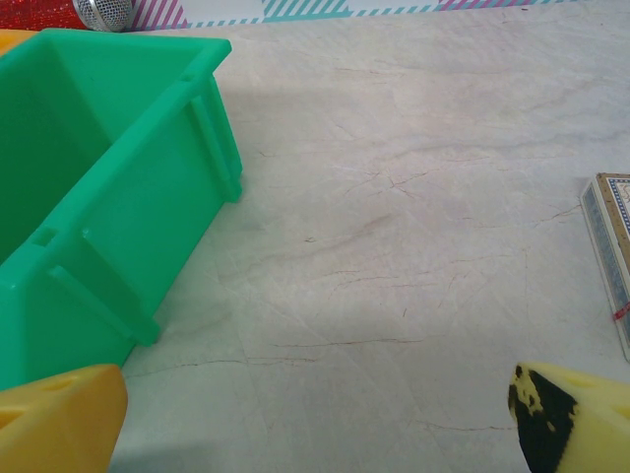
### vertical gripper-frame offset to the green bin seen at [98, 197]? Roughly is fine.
3 cm up

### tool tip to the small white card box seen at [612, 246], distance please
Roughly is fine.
16 cm

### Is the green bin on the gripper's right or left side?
Left

